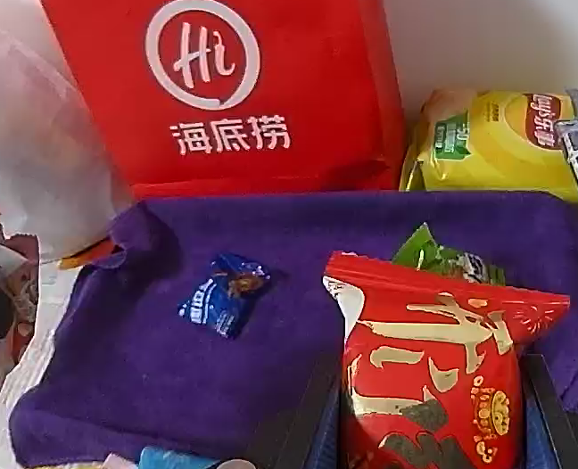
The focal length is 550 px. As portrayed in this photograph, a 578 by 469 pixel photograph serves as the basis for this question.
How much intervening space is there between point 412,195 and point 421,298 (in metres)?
0.277

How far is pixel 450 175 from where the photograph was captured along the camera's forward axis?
1.239 ft

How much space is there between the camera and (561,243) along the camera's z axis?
0.307m

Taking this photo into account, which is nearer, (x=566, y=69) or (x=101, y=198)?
(x=566, y=69)

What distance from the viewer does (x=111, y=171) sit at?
47.7 cm

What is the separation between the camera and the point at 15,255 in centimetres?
18.1

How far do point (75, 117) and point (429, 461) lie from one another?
0.446 metres

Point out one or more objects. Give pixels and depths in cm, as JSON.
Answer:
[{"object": "small blue candy packet", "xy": [225, 301], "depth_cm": 37.5}, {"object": "yellow chip bag", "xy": [492, 141], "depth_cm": 37.8}, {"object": "red snack packet", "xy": [430, 390], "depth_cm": 9.5}]

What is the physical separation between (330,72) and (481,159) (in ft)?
0.422

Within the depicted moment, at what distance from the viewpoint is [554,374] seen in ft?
0.819

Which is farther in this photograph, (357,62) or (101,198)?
(101,198)

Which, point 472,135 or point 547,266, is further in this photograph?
point 472,135

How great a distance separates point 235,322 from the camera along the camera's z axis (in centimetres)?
36.9

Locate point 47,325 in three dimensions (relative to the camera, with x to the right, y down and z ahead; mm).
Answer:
(-211, 75, 436)

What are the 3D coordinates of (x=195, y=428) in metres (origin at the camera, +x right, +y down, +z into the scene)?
(-0.062, 0.117, 0.322)

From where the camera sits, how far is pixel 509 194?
0.350 meters

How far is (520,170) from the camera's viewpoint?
362mm

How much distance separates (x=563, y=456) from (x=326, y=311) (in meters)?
0.292
